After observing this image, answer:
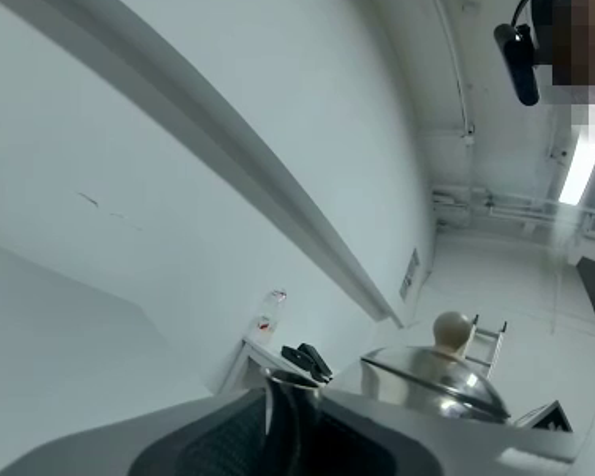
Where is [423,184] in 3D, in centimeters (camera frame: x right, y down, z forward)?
(130.8, -59.0, 237.9)

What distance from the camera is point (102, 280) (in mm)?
614

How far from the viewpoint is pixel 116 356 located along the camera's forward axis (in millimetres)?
308

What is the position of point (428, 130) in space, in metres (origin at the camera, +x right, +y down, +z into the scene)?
(1.220, -1.043, 2.080)

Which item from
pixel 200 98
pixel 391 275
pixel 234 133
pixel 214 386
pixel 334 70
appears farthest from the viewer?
pixel 391 275

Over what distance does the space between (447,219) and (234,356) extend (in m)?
3.140

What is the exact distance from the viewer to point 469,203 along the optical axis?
2493 millimetres

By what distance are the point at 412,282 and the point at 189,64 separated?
2.781 metres

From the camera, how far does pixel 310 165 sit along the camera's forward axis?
3.492 feet

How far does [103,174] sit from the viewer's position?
59.4cm

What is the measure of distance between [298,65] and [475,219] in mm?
2994

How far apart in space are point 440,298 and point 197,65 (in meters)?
3.334

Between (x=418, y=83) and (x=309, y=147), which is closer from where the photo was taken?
(x=309, y=147)

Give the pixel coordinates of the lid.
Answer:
[437, 374]

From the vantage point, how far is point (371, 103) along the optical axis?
139.5 cm

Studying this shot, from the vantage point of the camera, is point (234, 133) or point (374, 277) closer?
point (234, 133)

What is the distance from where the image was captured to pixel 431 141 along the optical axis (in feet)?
7.090

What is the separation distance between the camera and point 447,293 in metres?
2.800
